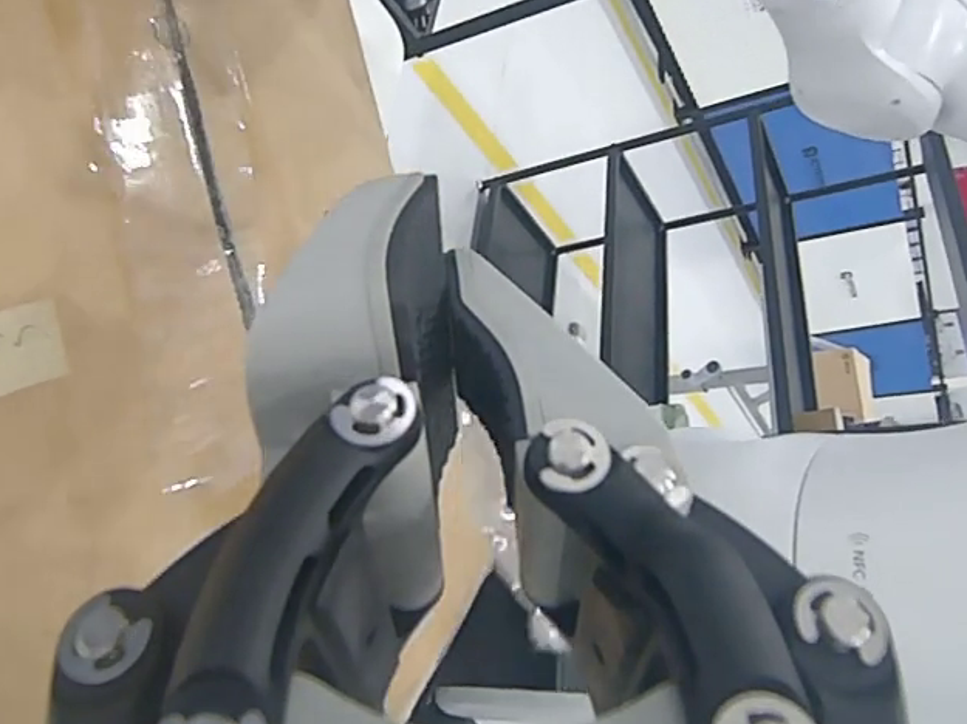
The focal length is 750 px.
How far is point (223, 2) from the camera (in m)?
0.241
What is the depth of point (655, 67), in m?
3.638
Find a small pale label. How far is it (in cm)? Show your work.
Position in the image: (17, 345)
Edge pixels: (7, 310), (27, 388)
Size in the image = √((27 − 7)² + (388 − 310)²) = 81 px
Real size ≈ 1.8 cm
Distance = focal length × real size ÷ size in the image = 750 × 1.8 ÷ 81 = 16.7 cm
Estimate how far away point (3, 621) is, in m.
0.147
